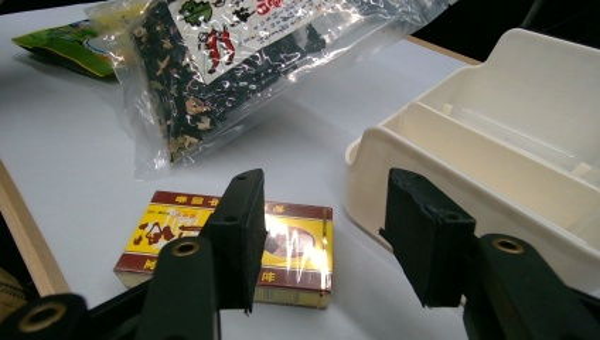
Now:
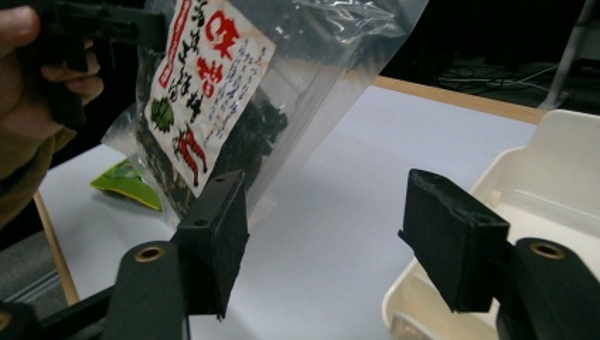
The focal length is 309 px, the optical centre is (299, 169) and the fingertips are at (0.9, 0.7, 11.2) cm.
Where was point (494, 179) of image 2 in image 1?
[449, 92]
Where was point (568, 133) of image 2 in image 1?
[519, 53]
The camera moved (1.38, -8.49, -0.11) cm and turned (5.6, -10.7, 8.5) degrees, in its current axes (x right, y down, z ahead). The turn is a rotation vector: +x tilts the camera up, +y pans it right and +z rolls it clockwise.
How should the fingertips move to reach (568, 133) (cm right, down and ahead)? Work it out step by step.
Match in image 1: (519, 53)
Lens distortion: small
Corrected for the turn = (519, 53) rotated by (-5.6, 10.7, -8.5) degrees = (587, 31)
Disparity in y = 31 - 133 = -102 px
Pixels from centre = 31 - 169 = -138 px
Depth = (focal length * move down - pixels from centre * move ahead) / disparity = (309 * (-8.49) - (-138) * (-0.11)) / (-102) = (-2623.41 - 15.18) / (-102) = -2638.59 / (-102) = 25.9 cm
Right of the camera ≈ 22.8 cm
Down from the camera ≈ -3.1 cm
Offset = (right, down, depth) - fingertips = (22.8, -3.1, 25.9) - (0.9, 0.7, 11.2) = (21.9, -3.8, 14.7) cm
Would the fingertips close on that exact spot? no
